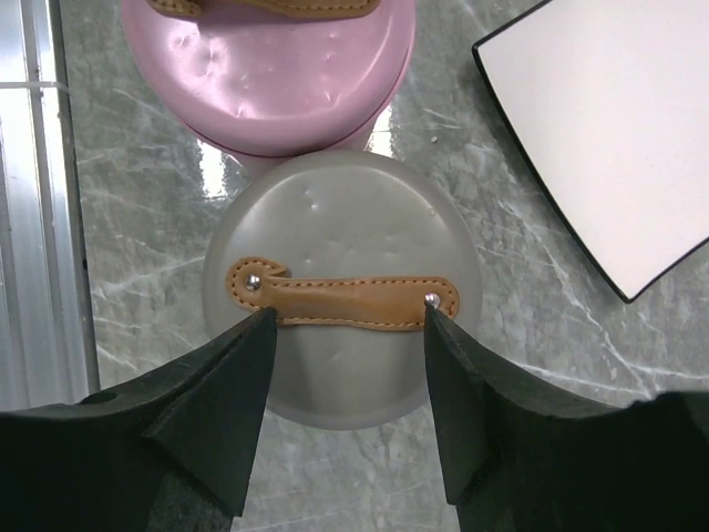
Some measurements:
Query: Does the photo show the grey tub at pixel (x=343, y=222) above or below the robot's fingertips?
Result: above
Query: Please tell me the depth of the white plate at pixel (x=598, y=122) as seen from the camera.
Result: 12.4 inches
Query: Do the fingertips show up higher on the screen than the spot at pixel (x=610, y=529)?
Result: yes
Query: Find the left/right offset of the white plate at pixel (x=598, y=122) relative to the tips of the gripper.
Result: right: 6.9 inches
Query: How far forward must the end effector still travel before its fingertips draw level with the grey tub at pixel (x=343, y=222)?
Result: 1.2 inches
